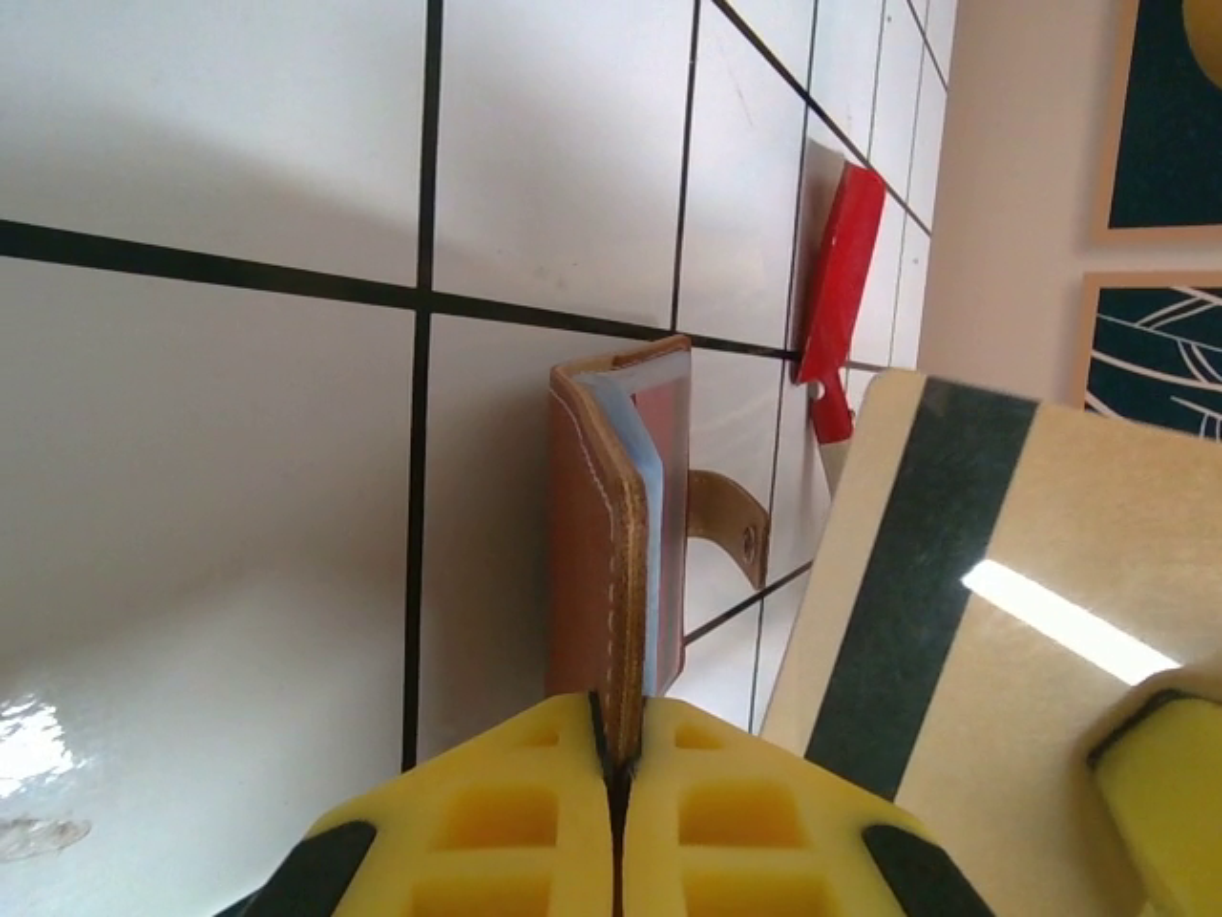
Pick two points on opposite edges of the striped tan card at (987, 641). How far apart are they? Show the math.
Actual span ≈ 4.0 cm
Opposite edges: (809, 587), (1132, 685)
Span in pixels = √((1132 − 809)² + (685 − 587)²) = 338 px
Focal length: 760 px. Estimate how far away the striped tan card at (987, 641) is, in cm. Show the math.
Distance from the camera = focal length × actual span ÷ span in pixels = 760 × 4.0 ÷ 338 = 9.0 cm
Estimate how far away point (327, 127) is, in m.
0.117
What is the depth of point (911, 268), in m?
0.502
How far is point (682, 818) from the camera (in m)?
0.069
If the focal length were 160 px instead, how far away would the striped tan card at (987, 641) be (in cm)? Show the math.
Distance from the camera = focal length × actual span ÷ span in pixels = 160 × 4.0 ÷ 338 = 1.9 cm
